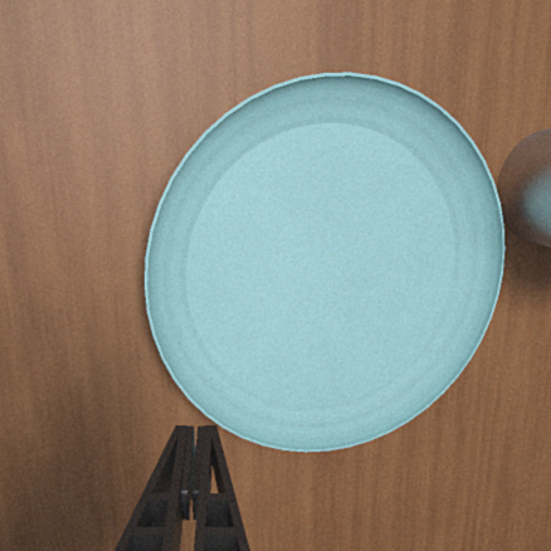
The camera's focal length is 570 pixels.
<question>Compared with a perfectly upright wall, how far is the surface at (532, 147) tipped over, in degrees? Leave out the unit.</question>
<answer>6</answer>
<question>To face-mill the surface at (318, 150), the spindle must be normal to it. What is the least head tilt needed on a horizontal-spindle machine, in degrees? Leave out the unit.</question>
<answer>90</answer>
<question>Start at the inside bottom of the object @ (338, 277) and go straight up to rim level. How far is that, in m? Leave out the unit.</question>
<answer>0.016</answer>
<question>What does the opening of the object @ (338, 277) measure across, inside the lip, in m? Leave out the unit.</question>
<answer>0.211</answer>
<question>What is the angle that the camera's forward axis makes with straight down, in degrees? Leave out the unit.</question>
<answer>21</answer>
